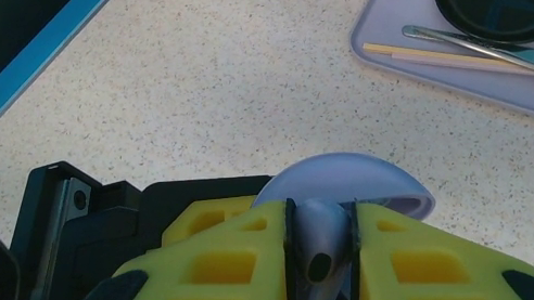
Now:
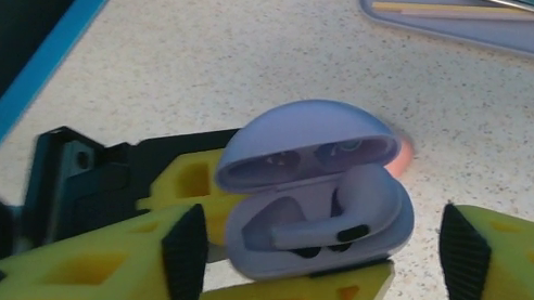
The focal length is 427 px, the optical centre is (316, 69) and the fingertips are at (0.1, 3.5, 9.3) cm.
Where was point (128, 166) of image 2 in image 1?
[137, 211]
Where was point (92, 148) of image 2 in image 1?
[90, 187]
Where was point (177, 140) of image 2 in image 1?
[190, 185]
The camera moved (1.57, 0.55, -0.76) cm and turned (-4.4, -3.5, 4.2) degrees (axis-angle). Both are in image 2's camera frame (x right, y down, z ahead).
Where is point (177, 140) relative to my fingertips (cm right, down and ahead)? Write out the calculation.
Same point in image 1: (190, 185)
Lens distortion: small
With the camera's turn undone = (190, 185) rotated by (4.4, 3.5, -4.2) degrees = (227, 157)
Shift in x = 227 - 177 = 50 px
Pixels from centre = 227 - 316 = -89 px
Depth = (focal length * move right - pixels from centre * move ahead) / shift = (427 * 1.57 - (-89) * (-0.76)) / 50 = (670.39 - 67.64) / 50 = 602.75 / 50 = 12.1 cm
Right of the camera = (x - centre x) * depth / focal length = (177 - 316) * 12.1 / 427 = -3.9 cm
Down from the camera = (y - centre y) * depth / focal length = (140 - 69) * 12.1 / 427 = 2.0 cm
From the fingertips = (right, down, depth) - fingertips = (-3.9, 2.0, 12.1) - (0.1, 3.5, 9.3) = (-4.0, -1.5, 2.8) cm
Between the fingers? no
